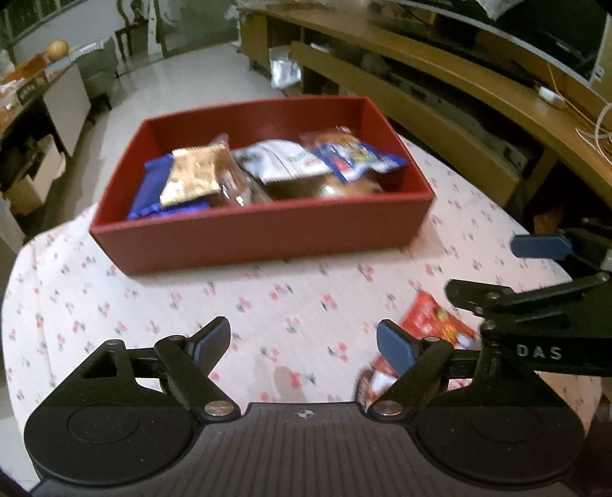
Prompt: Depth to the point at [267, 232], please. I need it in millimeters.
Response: ~217 millimeters

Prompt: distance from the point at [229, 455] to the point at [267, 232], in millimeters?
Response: ~183 millimeters

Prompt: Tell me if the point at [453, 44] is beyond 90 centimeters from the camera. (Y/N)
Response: N

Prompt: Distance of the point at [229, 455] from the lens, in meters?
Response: ~0.044 meters

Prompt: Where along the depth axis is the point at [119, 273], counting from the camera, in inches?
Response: ~9.5 inches

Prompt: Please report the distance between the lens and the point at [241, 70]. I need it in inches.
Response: ~52.6 inches

